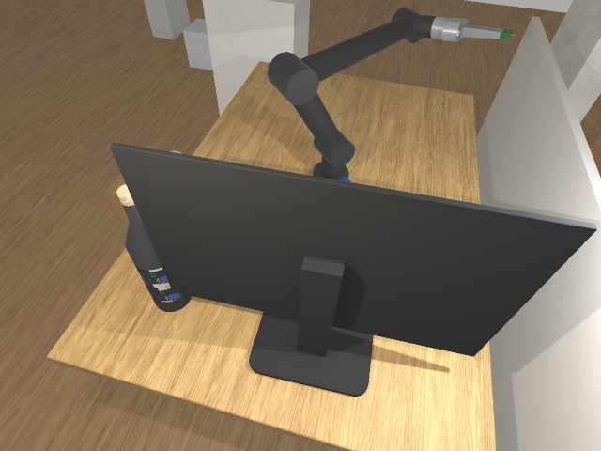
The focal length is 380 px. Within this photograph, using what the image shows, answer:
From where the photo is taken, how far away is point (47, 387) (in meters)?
1.376

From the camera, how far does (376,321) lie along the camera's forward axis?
614 mm

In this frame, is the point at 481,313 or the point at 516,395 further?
the point at 516,395

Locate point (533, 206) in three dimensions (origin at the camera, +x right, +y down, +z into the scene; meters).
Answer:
(0.522, -0.043, 0.846)

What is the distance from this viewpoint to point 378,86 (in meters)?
1.356

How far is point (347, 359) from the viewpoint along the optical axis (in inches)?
27.43

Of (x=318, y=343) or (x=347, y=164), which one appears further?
(x=347, y=164)

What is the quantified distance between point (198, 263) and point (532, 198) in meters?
0.747

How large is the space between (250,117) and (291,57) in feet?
1.653

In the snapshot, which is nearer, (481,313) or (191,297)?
(481,313)

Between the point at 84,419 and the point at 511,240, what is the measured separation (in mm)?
1482

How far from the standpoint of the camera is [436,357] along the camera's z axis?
2.343 ft

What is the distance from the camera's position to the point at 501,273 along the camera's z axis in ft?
1.514

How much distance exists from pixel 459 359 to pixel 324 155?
1.744ft

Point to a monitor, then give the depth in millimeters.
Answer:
(333, 227), 465 millimeters

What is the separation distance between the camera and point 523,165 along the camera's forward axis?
95.3cm

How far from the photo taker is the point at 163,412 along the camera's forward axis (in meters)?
1.332

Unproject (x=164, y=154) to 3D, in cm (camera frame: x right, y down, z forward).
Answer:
(-15.6, -8.2, 43.5)
